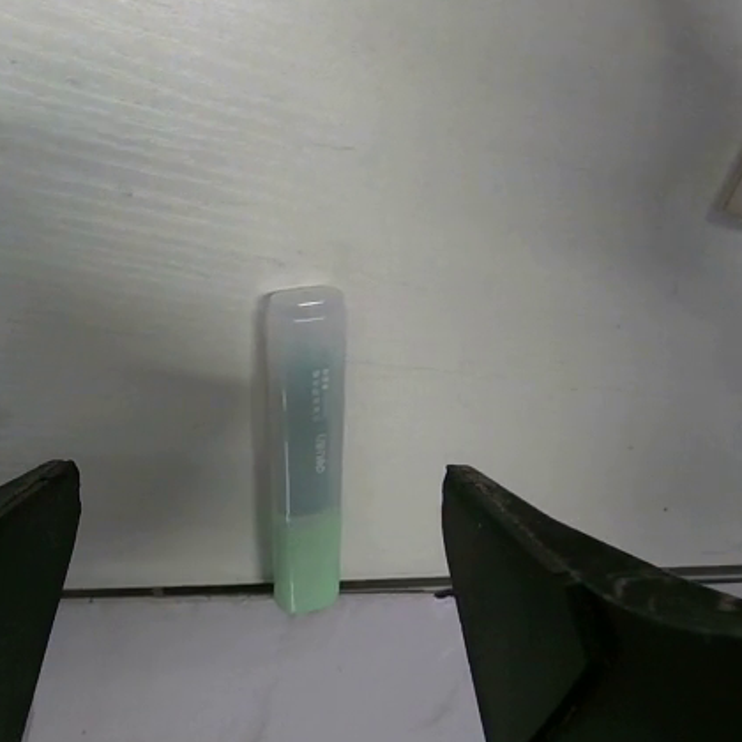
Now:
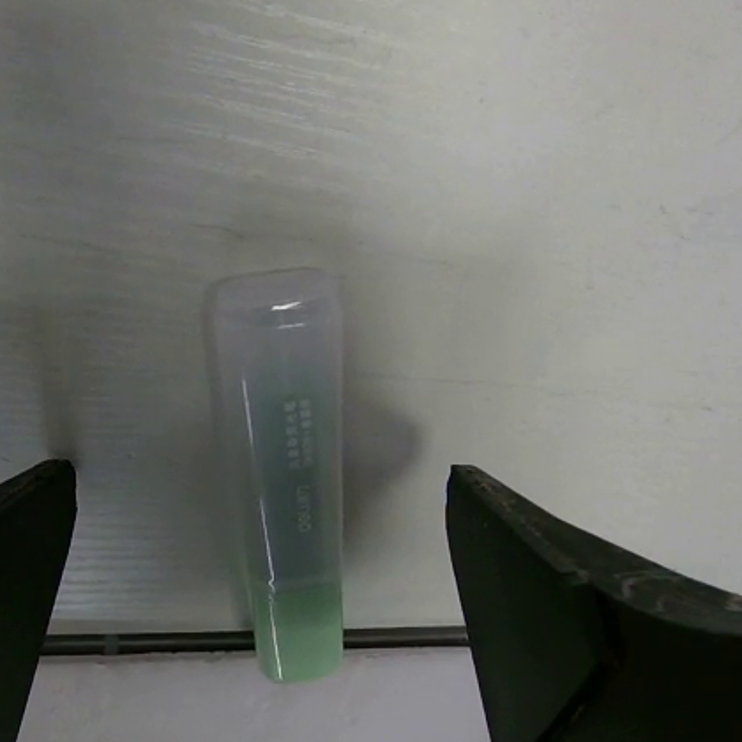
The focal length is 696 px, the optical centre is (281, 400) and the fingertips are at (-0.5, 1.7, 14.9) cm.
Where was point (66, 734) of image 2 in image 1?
[114, 679]
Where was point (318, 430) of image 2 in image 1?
[333, 394]
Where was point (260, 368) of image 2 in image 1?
[296, 349]
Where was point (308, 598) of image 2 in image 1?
[317, 528]
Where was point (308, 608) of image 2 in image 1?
[316, 538]
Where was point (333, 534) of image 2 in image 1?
[335, 477]
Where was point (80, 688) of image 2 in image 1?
[133, 630]
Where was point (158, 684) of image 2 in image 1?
[192, 626]
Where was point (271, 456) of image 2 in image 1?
[299, 413]
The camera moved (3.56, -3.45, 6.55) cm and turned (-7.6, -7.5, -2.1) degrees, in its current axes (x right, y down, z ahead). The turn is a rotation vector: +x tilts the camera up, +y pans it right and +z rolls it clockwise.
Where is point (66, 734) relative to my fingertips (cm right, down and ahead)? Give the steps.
In image 1: (114, 679)
Lens distortion: small
Without the rotation = (114, 679) rotated by (7.6, 7.5, 2.1) degrees = (205, 567)
Parallax in y = 567 - 734 = -167 px
Pixels from centre = 567 - 400 = 167 px
Depth = (focal length * move down - pixels from centre * move ahead) / parallax = (696 * (-3.45) - 167 * 6.55) / (-167) = (-2401.2 - 1093.85) / (-167) = -3495.05 / (-167) = 20.9 cm
Right of the camera = (x - centre x) * depth / focal length = (66 - 281) * 20.9 / 696 = -6.5 cm
Down from the camera = (y - centre y) * depth / focal length = (734 - 400) * 20.9 / 696 = 10.0 cm
From the fingertips = (right, down, depth) - fingertips = (-6.5, 10.0, 20.9) - (-0.5, 1.7, 14.9) = (-6.0, 8.3, 6.0) cm
Between the fingers? no
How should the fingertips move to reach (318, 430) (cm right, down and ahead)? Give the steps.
In image 1: (333, 394)
Lens distortion: small
Without the rotation = (333, 394) rotated by (7.6, 7.5, 2.1) degrees = (429, 304)
Parallax in y = 304 - 430 = -126 px
Pixels from centre = 304 - 400 = -96 px
Depth = (focal length * move down - pixels from centre * move ahead) / parallax = (696 * (-3.45) - (-96) * 6.55) / (-126) = (-2401.2 - (-628.8)) / (-126) = -1772.4 / (-126) = 14.1 cm
Right of the camera = (x - centre x) * depth / focal length = (318 - 281) * 14.1 / 696 = 0.7 cm
Down from the camera = (y - centre y) * depth / focal length = (430 - 400) * 14.1 / 696 = 0.6 cm
From the fingertips = (right, down, depth) - fingertips = (0.7, 0.6, 14.1) - (-0.5, 1.7, 14.9) = (1.2, -1.1, -0.8) cm
Between the fingers? maybe
